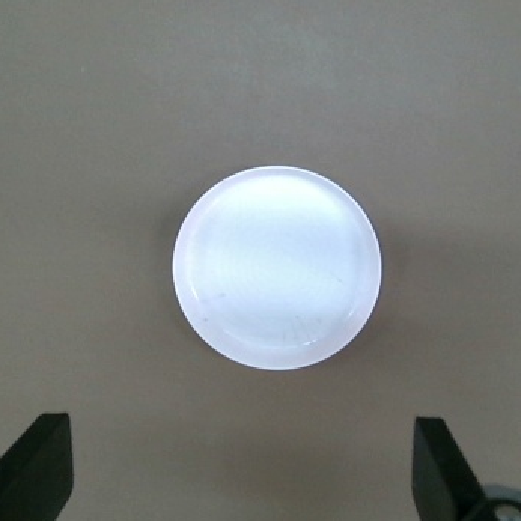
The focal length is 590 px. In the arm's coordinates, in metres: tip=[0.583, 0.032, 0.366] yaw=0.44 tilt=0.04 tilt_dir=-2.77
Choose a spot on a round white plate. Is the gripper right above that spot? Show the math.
Round white plate: at (277, 265)
Where the gripper would land: (288, 239)
Offset right in the picture: about -0.010 m
Offset up in the picture: about -0.024 m
Picture right, in the arm's axes = (cos(yaw), sin(yaw)) = (cos(0.44), sin(0.44)) = (0.905, 0.426)
Picture up, in the arm's axes = (-sin(yaw), cos(yaw)) = (-0.426, 0.905)
Move = offset right * picture right + offset up * picture up = -0.010 * (0.905, 0.426) + (-0.024) * (-0.426, 0.905) = (0.001, -0.026) m
Target = tip + move = (0.583, 0.032) + (0.001, -0.026) = (0.584, 0.006) m
Distance to move = sqrt(0.001^2 + (-0.026)^2) = 0.026 m
Lined up (within 0.02 m)? 0.026 >= 0.02, so no
